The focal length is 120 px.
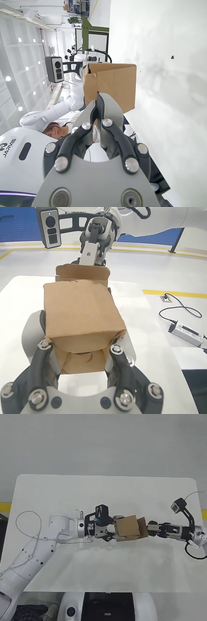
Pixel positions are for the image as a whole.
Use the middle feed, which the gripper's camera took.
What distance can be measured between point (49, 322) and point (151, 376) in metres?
0.280

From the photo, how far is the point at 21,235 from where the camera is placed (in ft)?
8.004

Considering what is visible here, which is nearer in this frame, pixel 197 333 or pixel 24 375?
pixel 24 375

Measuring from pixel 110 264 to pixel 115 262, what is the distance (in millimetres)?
137

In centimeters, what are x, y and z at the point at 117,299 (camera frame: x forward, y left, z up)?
(47.4, -5.2, 4.1)

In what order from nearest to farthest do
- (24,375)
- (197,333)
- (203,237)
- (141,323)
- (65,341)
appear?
(24,375), (65,341), (141,323), (197,333), (203,237)

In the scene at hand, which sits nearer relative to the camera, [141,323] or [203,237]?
[141,323]

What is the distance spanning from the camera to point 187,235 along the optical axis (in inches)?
119.04

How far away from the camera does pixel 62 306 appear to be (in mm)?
108

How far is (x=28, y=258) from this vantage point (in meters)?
2.169

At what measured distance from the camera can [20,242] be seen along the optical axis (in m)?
2.554

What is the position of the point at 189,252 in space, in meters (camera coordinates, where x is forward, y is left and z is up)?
(3.192, -2.115, 1.431)

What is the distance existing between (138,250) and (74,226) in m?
3.121

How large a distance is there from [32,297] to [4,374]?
0.286 m

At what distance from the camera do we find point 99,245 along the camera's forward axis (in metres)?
0.190

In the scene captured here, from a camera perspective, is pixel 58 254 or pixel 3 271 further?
pixel 58 254

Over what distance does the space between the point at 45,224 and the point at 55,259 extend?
2358mm

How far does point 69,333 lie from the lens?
8.7cm

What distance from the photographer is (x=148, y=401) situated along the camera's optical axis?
64 mm

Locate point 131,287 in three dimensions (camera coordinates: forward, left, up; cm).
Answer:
(56.8, -12.5, 10.6)

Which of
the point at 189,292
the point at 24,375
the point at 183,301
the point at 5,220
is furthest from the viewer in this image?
the point at 5,220

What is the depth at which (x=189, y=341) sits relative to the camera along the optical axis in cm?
115.0

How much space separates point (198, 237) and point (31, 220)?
3846 mm
